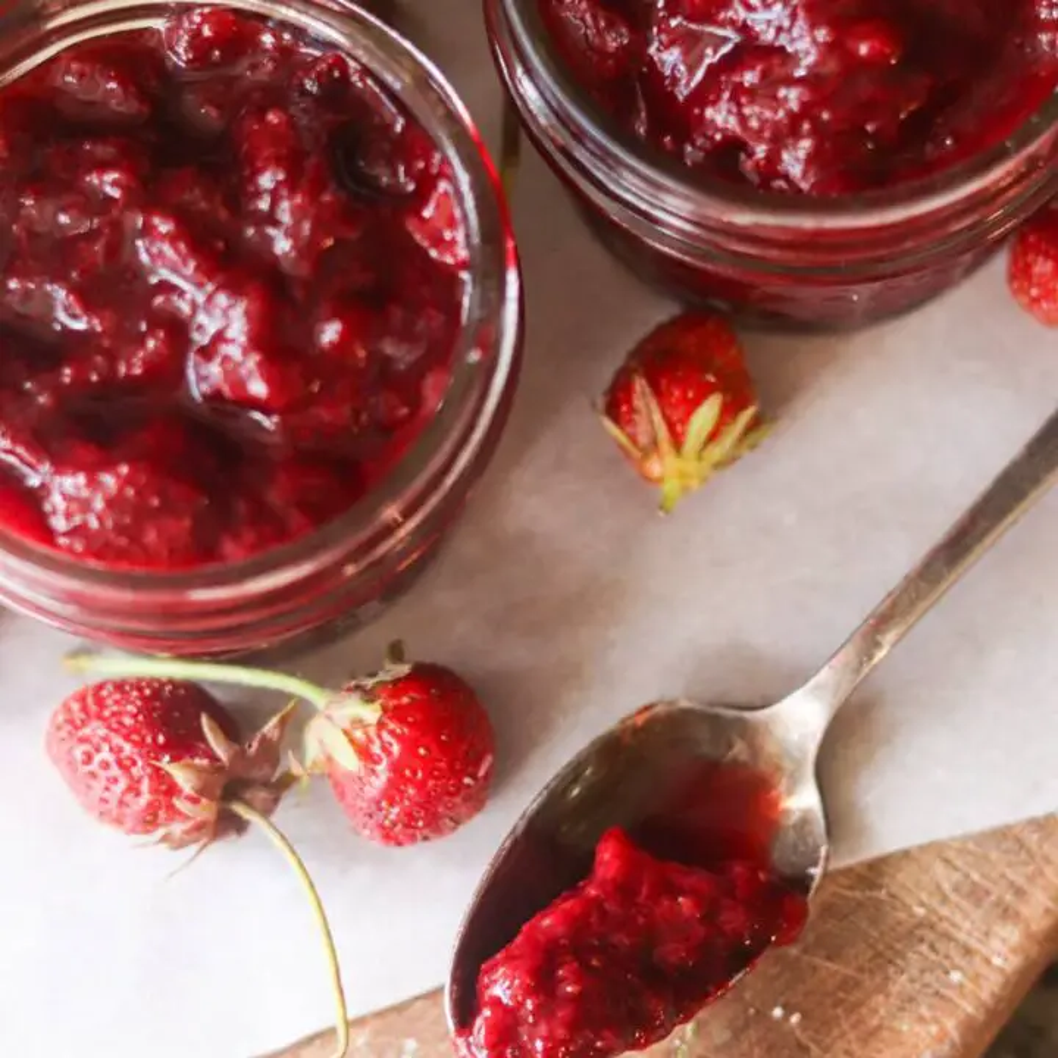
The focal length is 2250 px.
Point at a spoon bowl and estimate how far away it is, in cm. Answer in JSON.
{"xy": [656, 813], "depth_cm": 30.8}
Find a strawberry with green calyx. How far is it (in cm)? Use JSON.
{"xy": [373, 739], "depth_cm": 29.8}
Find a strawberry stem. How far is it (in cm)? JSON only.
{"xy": [202, 673], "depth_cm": 29.9}
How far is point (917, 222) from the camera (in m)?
0.273
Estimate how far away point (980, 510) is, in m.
0.306
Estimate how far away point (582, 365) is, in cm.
31.6
